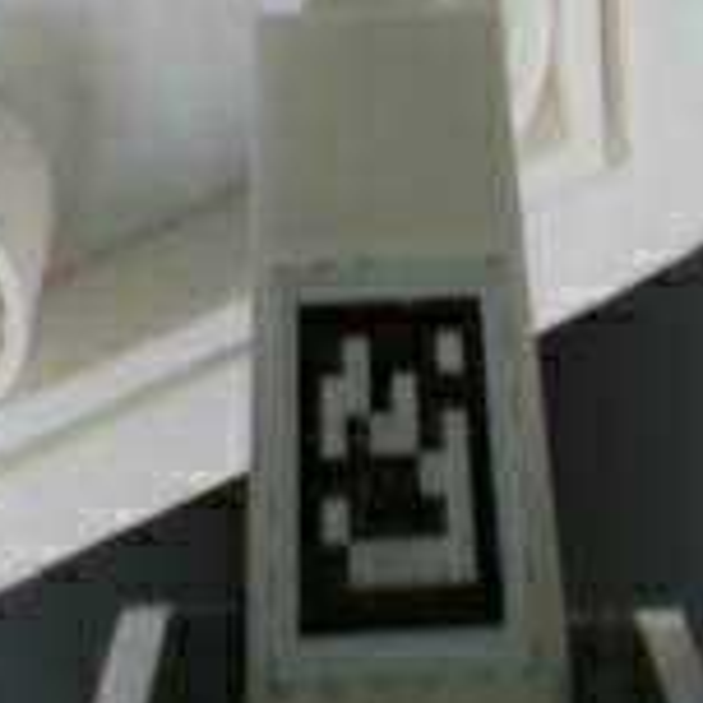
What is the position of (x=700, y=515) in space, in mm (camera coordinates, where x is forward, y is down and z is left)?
(252, 31, -118)

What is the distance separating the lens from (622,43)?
148 mm

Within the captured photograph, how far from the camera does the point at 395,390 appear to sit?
76mm

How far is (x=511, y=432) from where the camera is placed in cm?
7.5

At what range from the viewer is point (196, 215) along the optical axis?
0.185m

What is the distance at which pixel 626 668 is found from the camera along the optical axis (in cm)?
7.5

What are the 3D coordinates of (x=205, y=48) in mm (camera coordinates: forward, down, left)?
(169, -40, 34)

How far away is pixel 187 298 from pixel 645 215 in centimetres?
10.5

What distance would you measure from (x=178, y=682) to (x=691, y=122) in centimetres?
12.8

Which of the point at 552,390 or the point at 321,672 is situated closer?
the point at 321,672

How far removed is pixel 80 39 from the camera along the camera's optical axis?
166mm

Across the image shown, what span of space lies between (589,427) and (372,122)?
168mm

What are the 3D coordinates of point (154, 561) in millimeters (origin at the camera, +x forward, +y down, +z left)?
(238, 38, 64)

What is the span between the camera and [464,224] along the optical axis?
0.260 ft

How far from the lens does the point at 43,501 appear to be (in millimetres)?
185

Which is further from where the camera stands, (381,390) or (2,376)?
(2,376)

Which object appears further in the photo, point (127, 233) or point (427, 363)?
point (127, 233)

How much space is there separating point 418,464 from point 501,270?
1.5 cm

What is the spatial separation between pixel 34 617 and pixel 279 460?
20.0cm

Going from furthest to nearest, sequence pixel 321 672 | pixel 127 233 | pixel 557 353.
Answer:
pixel 557 353
pixel 127 233
pixel 321 672

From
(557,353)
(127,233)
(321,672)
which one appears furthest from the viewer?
(557,353)

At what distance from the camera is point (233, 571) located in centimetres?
24.4
